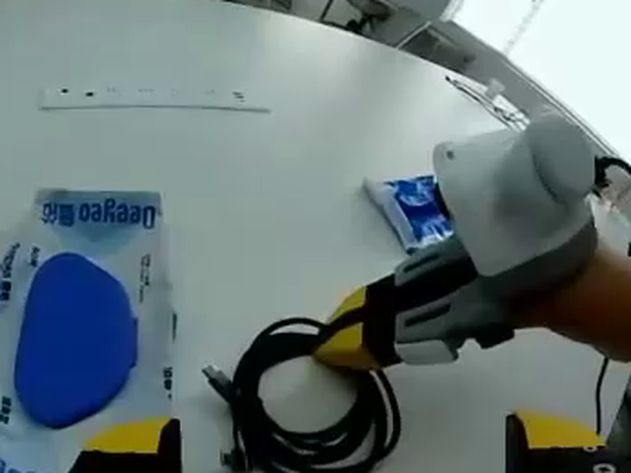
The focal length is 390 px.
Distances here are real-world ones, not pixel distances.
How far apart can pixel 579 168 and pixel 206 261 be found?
243 mm

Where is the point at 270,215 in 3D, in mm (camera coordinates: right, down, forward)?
(-41, -19, 341)

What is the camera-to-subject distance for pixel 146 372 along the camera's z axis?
0.191m

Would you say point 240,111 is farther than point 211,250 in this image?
Yes

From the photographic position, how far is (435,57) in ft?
6.987

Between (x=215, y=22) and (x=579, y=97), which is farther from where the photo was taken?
(x=579, y=97)

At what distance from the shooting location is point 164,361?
195mm

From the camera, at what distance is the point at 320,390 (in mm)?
237

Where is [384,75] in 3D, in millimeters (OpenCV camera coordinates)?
(164, -397, 872)

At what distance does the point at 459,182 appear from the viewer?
0.162 metres

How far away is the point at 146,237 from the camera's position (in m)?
0.245

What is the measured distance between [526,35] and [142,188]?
2.618 meters

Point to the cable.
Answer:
[306, 412]

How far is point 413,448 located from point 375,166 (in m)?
0.353

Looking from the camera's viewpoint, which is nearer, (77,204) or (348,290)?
(77,204)

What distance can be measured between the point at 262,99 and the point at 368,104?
0.231 meters

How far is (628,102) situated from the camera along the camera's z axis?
155.7 cm

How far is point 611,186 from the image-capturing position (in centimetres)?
118.7
